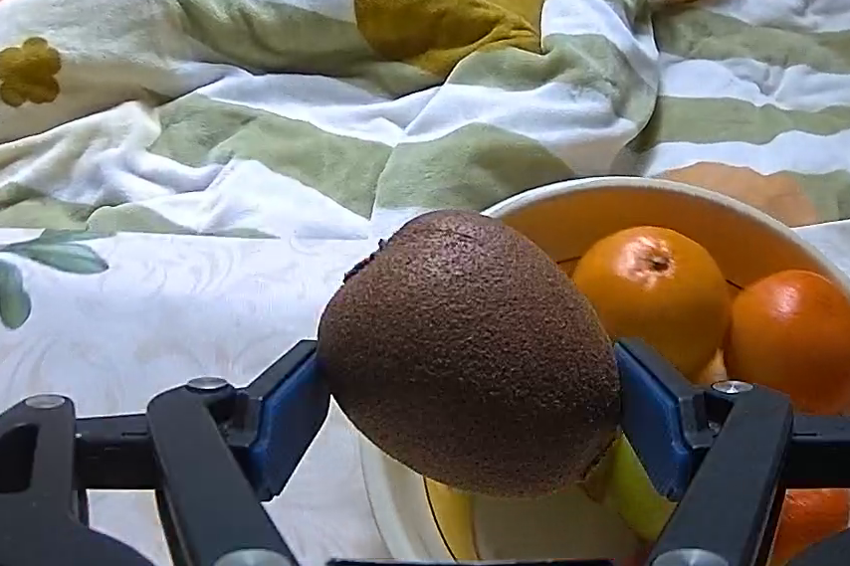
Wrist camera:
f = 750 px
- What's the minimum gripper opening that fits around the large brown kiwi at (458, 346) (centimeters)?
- Maybe 5.5 cm.
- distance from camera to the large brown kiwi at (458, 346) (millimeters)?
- Its depth is about 119 mm.
